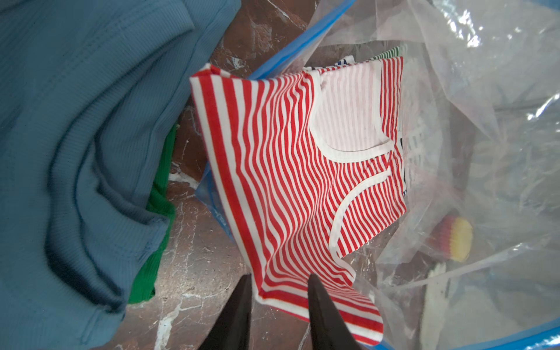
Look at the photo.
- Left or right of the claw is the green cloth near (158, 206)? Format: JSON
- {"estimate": "left"}
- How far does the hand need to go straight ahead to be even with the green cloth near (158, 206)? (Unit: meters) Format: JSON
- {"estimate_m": 0.051}
